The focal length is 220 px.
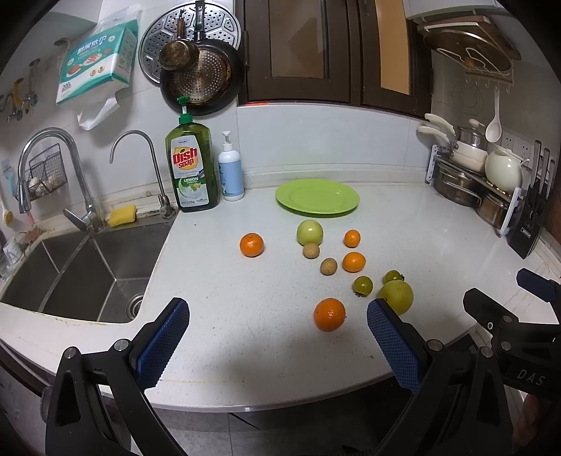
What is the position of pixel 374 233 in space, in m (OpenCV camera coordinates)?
(0.207, -0.010, 0.428)

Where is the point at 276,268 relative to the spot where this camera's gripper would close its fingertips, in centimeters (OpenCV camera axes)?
(-0.2, 1.5, 22.1)

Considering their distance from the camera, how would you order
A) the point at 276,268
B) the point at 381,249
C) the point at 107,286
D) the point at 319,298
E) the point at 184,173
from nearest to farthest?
the point at 319,298
the point at 276,268
the point at 381,249
the point at 184,173
the point at 107,286

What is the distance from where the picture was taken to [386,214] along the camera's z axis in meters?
0.496

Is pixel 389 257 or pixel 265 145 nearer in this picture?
pixel 389 257

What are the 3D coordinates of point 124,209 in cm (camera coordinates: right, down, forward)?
(-46.7, -8.6, 53.4)

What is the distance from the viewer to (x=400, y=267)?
1.110 ft

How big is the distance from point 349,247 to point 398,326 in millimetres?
322

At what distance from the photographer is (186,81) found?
15.76 inches

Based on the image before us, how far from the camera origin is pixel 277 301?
0.969 feet

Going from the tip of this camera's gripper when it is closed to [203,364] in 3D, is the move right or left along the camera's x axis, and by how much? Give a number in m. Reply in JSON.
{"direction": "left", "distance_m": 0.089}

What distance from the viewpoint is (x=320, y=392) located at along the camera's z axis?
0.607 ft

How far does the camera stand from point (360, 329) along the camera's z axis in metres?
0.249

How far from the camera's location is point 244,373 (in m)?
0.208

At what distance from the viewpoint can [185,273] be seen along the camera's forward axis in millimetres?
342

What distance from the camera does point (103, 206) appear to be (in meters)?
0.561

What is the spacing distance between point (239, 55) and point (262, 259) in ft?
1.731

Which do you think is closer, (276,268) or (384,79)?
(276,268)

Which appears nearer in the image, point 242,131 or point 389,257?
point 389,257

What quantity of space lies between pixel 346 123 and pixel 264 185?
1.068ft

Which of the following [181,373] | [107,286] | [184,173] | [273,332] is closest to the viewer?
[181,373]

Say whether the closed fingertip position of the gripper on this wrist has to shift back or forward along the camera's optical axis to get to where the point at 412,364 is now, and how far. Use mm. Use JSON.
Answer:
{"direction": "back", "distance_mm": 71}

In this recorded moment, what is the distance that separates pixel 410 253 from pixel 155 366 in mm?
434

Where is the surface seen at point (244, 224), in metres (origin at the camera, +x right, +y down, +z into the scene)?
(-0.073, -0.030, 0.471)

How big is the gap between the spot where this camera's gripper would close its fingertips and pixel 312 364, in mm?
145

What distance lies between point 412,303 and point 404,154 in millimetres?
617

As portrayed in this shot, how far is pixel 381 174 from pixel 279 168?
1.188ft
